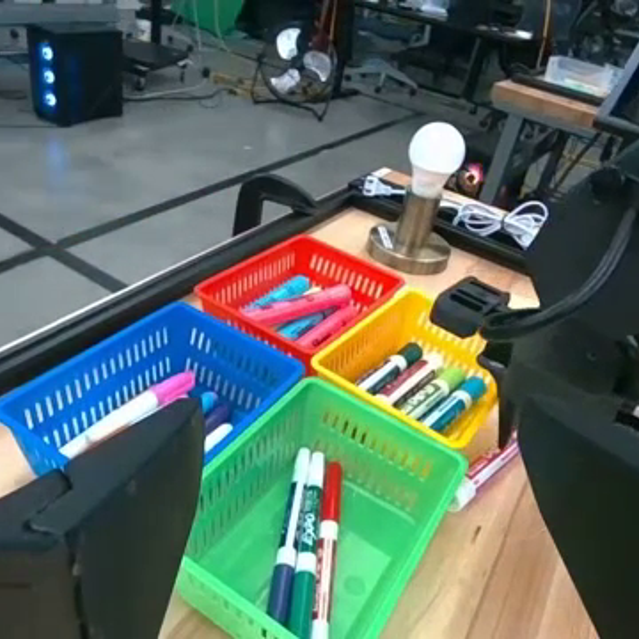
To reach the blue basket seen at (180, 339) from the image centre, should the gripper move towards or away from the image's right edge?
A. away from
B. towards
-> A.
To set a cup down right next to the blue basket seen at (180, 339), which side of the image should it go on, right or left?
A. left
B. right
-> A.
